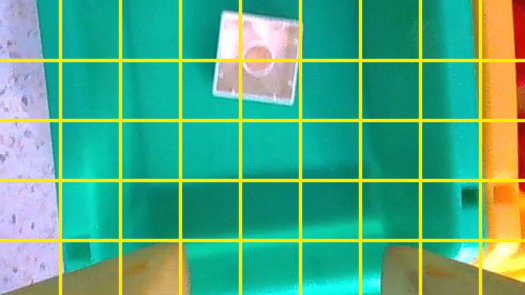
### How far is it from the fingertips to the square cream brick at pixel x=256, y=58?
103 mm.

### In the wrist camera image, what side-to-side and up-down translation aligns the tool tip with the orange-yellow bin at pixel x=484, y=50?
57 mm to the right / 23 mm up.

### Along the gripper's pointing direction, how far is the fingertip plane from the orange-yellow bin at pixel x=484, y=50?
61 mm.

